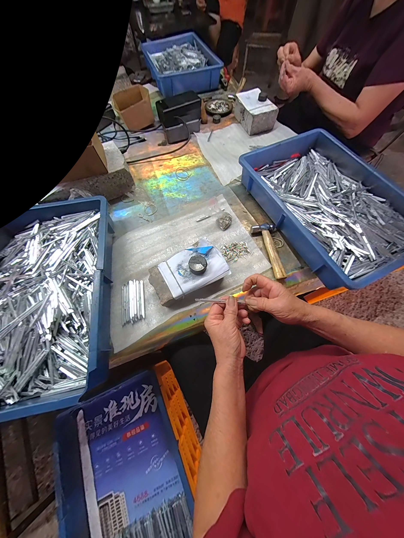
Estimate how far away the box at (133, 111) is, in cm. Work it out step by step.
Opposite edges: (127, 87), (142, 129)
True size ≈ 17.3 cm
Size in the image = √((142 - 127)² + (129 - 87)²) = 45 px
Focal length ≈ 170 px
Distance = focal length · true size / size in the image = 170 · 17.3 / 45 = 65.4 cm
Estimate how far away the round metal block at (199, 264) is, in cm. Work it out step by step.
Opposite edges: (197, 253), (197, 275)
True size ≈ 4.8 cm
Size in the image = 275 - 253 = 22 px
Distance = focal length · true size / size in the image = 170 · 4.8 / 22 = 37.1 cm
